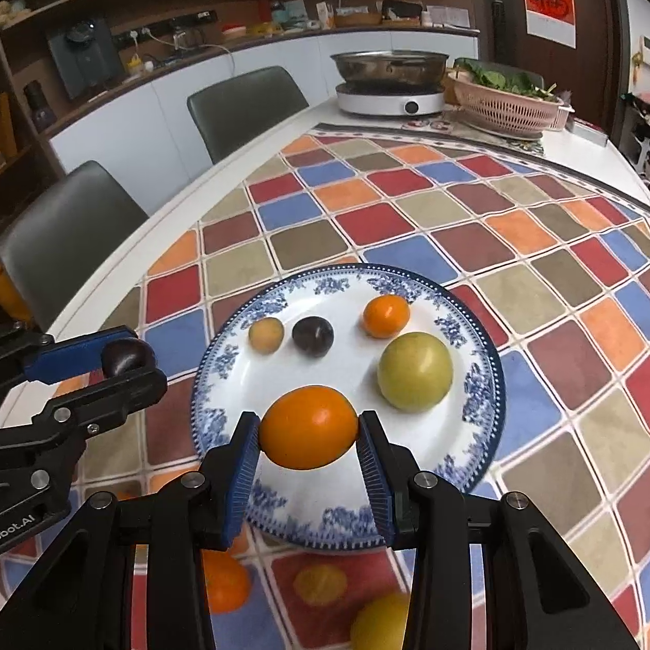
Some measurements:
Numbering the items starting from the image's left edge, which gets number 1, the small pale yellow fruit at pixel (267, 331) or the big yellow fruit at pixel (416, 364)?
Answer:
the small pale yellow fruit
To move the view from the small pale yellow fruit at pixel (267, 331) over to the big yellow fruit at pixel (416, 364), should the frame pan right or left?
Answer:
right
